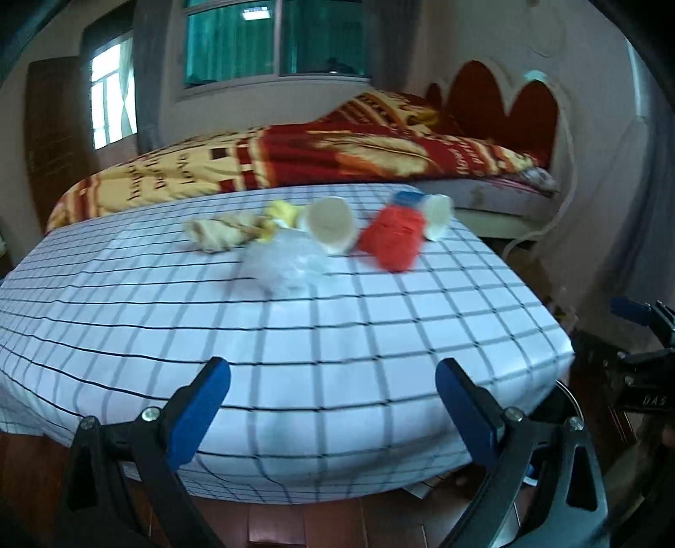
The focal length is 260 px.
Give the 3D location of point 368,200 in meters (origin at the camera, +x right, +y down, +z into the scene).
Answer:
(0.073, -0.170, 0.478)

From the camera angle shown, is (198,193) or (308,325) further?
(198,193)

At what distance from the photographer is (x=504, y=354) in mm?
182

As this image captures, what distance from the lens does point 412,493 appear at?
0.40 metres

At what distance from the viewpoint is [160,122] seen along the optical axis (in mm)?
1452

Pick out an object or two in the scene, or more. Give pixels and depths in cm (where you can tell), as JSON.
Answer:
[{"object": "checked cloth", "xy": [337, 329], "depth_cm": 21.5}, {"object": "clear plastic wrapper", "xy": [287, 263]}]

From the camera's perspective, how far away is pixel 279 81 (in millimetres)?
1490

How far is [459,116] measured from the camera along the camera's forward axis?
3.839 feet

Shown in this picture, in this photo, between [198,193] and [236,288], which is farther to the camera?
[198,193]

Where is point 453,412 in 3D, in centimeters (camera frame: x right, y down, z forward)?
(4.9, 4.9, 8.6)

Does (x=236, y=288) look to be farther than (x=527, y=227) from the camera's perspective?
No

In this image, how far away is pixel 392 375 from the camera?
6.94 inches

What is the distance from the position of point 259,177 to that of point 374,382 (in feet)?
1.79

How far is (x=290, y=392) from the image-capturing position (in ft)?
0.55

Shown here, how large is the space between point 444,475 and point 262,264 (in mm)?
530

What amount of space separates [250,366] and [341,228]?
0.19 m

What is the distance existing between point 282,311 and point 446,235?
27.6 cm

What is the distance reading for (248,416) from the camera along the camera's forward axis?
0.497 ft
